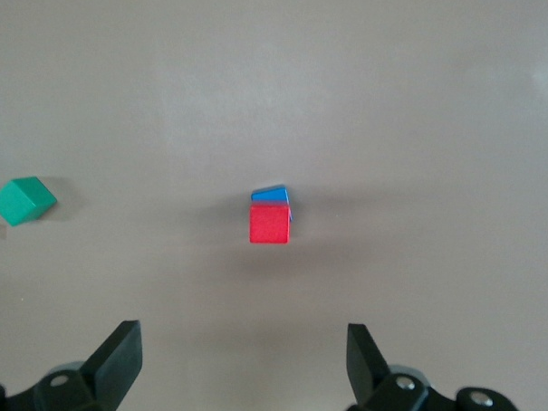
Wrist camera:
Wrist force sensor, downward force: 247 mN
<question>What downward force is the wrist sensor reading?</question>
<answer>The wrist sensor reads a downward force of 247 mN.</answer>
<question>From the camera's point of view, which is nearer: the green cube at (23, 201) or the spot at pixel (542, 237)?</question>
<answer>The green cube at (23, 201)</answer>
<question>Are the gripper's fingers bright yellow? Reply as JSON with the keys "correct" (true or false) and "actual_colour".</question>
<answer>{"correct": false, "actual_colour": "black"}</answer>
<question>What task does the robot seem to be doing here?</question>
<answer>It seems to be picking up or stacking small coloured blocks.</answer>
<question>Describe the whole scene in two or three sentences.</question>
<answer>A red block and a blue block sit together near the middle of a plain grey surface, with the red one covering part of the blue one. A green block is at the left edge of the view. Two dark gripper fingers reach in from the bottom corners.</answer>
